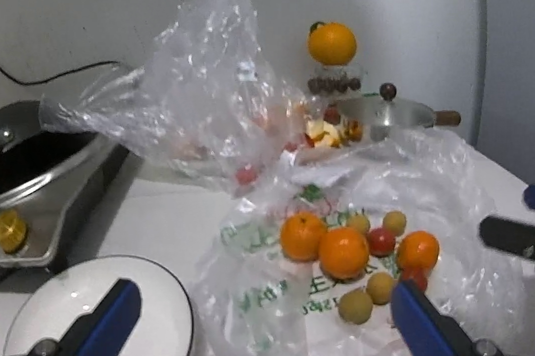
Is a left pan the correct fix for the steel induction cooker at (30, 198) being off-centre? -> Yes
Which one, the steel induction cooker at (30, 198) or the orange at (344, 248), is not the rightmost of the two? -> The steel induction cooker
